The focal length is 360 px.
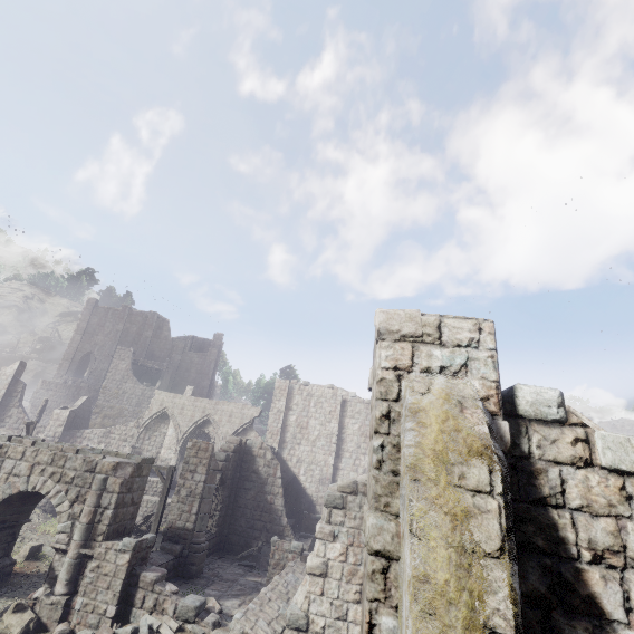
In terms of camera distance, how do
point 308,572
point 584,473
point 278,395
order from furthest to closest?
point 278,395
point 308,572
point 584,473

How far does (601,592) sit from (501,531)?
63.7 inches

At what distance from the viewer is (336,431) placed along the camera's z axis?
31.5 meters

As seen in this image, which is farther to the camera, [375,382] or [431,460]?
[375,382]

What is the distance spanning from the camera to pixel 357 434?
3165 cm

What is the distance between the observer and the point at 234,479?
71.2 ft

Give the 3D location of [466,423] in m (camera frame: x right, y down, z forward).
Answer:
(1.27, 0.92, 3.10)

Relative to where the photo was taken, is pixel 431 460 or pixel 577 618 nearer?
pixel 431 460

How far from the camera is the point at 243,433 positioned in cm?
3271

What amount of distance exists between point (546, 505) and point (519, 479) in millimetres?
299

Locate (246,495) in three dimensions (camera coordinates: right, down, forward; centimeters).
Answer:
(-425, 1071, 2157)

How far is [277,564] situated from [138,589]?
5612mm

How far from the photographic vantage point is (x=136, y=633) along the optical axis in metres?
10.7

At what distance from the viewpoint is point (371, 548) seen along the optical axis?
3.41m

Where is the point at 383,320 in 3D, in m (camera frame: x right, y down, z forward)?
(0.81, 0.06, 4.37)

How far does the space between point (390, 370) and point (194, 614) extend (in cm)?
1203

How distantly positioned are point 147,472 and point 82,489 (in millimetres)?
2402

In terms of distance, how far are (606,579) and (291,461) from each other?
99.3 ft

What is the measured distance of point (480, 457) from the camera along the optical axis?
2.82 m

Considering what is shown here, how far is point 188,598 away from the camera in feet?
38.2

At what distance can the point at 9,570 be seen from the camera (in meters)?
13.8

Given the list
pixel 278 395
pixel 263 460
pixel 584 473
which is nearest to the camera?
pixel 584 473

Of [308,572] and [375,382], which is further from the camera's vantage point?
[308,572]
